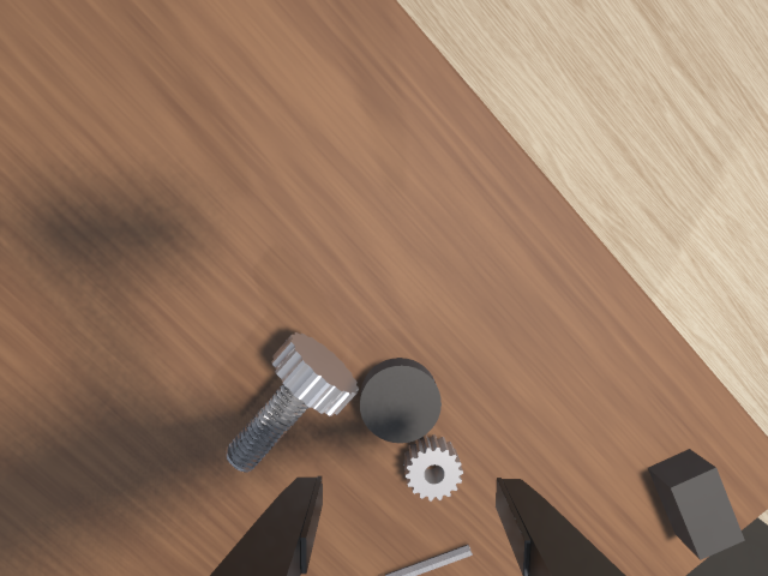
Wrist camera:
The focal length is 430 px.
Which direction, left or right, aligns the end effector with the gear?
(A) right
(B) left
A
Estimate how far the bolt sits to the left or right of the gripper tips.
(A) 5 centimetres to the right
(B) 5 centimetres to the left
B
what correction lines the end effector up with the block? horizontal and vertical
(A) 18 centimetres to the right, 6 centimetres up
(B) 18 centimetres to the left, 6 centimetres up
(C) 18 centimetres to the right, 6 centimetres down
(D) 18 centimetres to the left, 6 centimetres down
C
Side of the spot at column 269, row 114 with respect to the end effector: left or right?
(A) left
(B) right
A
How would the gripper need to translate, in its own coordinates, for its tips to touch the cap? A rough figure will do.
0 centimetres to the left, 0 centimetres up, 8 centimetres forward
Does the spot at column 348, row 439 lie closer than 5.1 centimetres to the tips of the claw?
(A) Yes
(B) No
B
Please say if the spot at column 33, row 65 is on the left or right of the tool.
(A) left
(B) right
A
What is the remaining forward travel for the fingers to reach the gear?
(A) 14 centimetres
(B) 9 centimetres
(C) 6 centimetres
B
